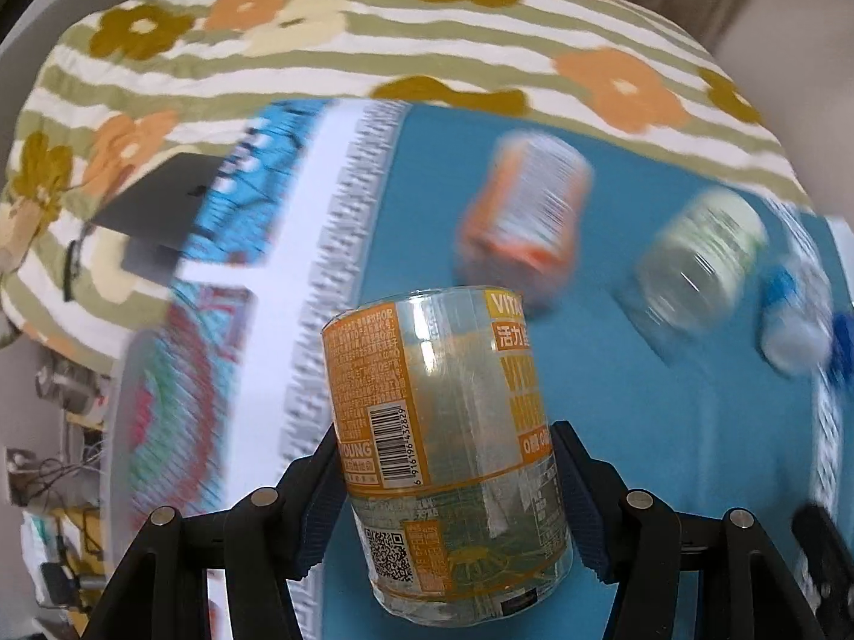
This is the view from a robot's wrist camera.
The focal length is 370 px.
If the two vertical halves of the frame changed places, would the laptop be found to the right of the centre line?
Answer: Yes
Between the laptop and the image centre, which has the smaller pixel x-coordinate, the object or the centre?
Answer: The object
